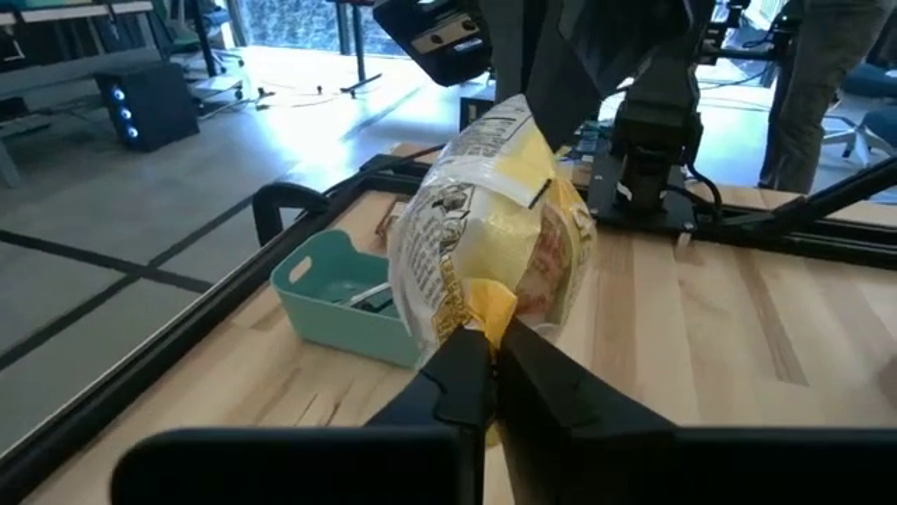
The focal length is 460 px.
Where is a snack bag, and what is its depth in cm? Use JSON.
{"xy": [494, 233], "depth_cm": 10.3}
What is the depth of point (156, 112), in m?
3.081
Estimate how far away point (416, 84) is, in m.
4.315
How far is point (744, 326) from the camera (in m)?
0.414
